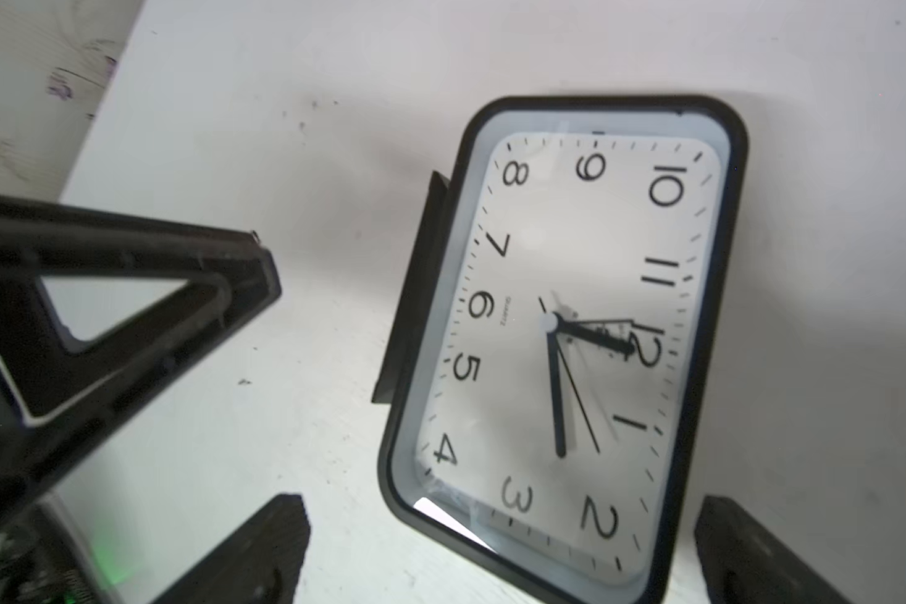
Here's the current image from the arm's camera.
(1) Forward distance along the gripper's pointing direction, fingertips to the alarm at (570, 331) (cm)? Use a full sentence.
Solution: The forward offset of the alarm at (570, 331) from the gripper's fingertips along the approach axis is 5.5 cm.
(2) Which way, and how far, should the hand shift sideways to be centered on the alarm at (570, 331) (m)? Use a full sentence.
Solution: I need to move sideways to line up with the alarm at (570, 331), and the move is 0.025 m right.
